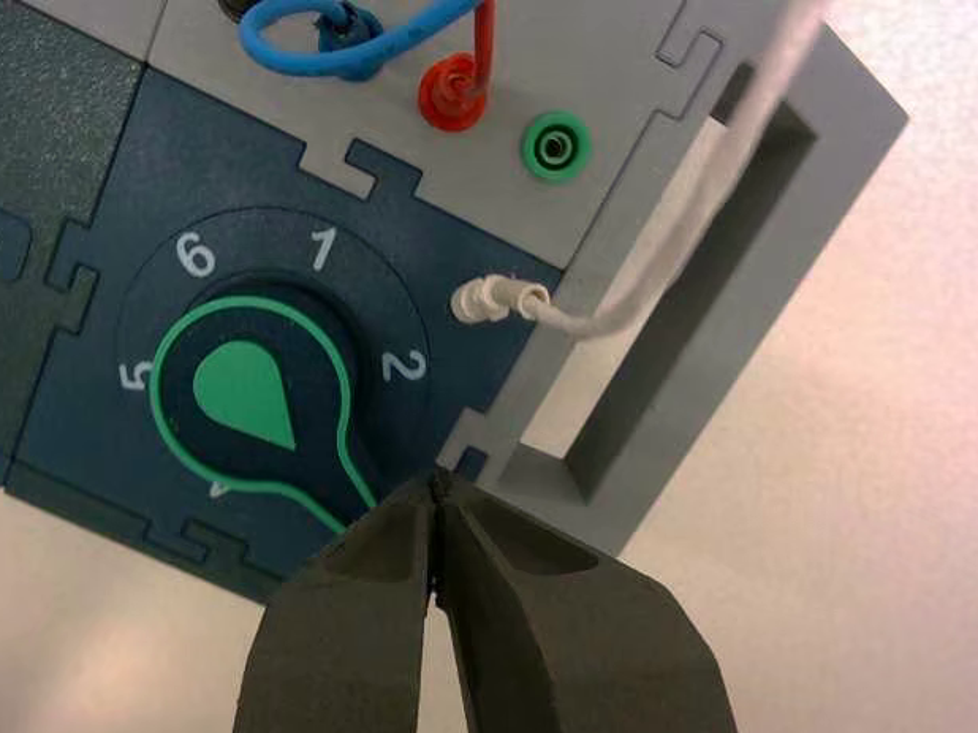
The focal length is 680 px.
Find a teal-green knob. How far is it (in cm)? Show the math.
Position in the image: (246, 391)
Edges: (240, 295), (268, 492)
Size in the image = √((268 - 240)² + (492 - 295)²) = 199 px
Actual size ≈ 4.2 cm
Depth = focal length · actual size / size in the image = 680 · 4.2 / 199 = 14.4 cm
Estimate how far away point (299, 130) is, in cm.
14.1
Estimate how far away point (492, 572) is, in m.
0.091
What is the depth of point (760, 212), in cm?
14.6
